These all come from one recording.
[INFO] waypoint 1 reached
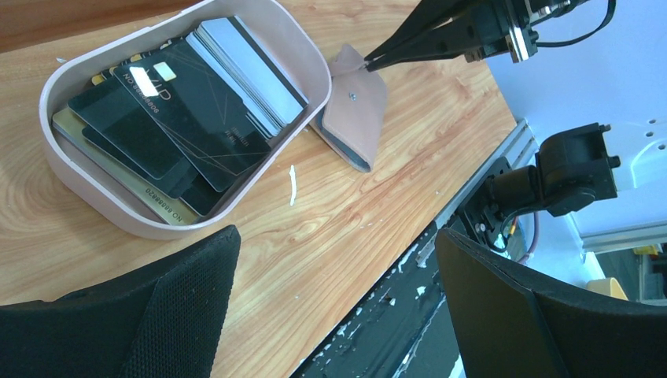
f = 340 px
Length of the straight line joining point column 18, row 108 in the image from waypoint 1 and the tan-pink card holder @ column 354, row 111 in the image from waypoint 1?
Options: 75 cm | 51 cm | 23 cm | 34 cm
23 cm
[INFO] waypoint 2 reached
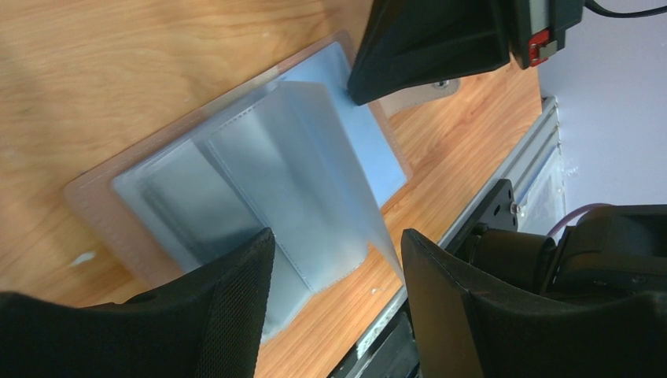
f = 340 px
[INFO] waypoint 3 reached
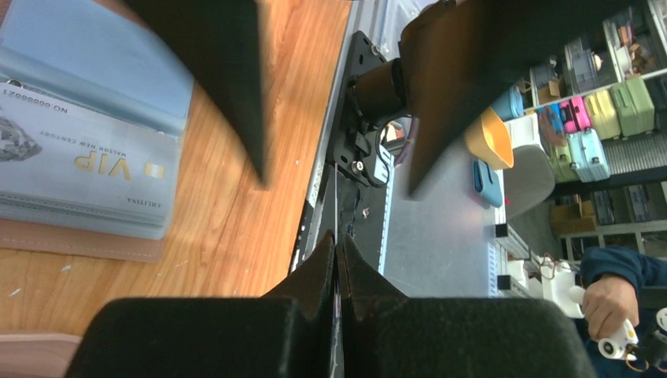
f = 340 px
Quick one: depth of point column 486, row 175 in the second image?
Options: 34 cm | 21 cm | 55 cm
34 cm
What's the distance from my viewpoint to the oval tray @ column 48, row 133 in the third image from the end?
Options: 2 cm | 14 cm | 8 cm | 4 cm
14 cm
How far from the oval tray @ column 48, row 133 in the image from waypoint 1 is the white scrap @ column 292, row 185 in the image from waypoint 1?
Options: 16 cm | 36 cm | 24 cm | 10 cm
16 cm
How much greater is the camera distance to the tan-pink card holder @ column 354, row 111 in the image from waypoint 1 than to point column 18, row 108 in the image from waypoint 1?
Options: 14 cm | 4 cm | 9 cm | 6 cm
14 cm
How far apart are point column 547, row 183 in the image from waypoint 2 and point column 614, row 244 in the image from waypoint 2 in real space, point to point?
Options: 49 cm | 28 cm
28 cm
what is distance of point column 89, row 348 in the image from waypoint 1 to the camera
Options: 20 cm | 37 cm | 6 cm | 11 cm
6 cm
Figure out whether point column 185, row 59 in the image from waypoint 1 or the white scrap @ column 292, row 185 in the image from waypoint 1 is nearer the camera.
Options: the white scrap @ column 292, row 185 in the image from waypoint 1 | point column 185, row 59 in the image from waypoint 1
point column 185, row 59 in the image from waypoint 1
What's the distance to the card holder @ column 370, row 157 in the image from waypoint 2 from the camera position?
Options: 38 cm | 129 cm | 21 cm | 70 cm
21 cm
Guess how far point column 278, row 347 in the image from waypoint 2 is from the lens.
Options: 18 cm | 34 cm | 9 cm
18 cm
